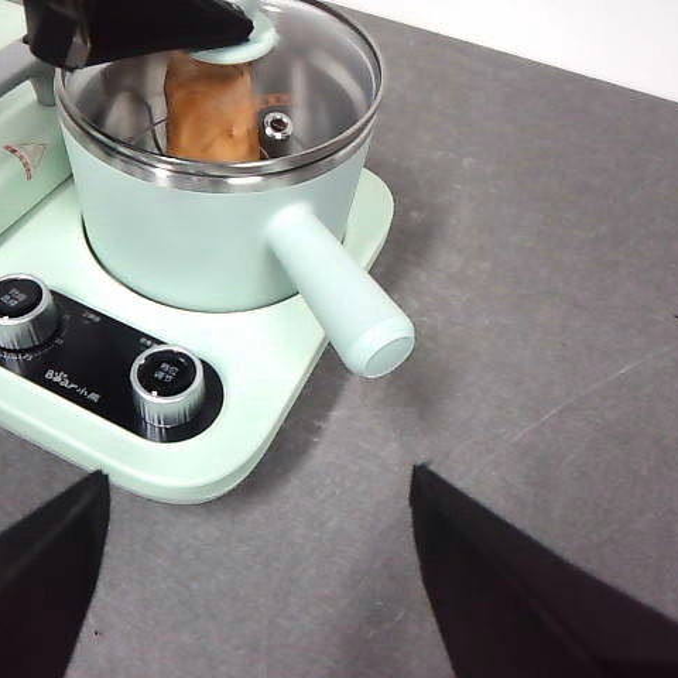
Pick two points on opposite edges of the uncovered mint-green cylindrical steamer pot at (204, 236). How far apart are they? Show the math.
Real size ≈ 13.9 cm
Edge pixels: (84, 217), (356, 184)
Apparent size = √((356 − 84)² + (217 − 184)²) = 274 px
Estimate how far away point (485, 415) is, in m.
0.373
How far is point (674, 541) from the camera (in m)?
0.330
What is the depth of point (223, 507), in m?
0.328
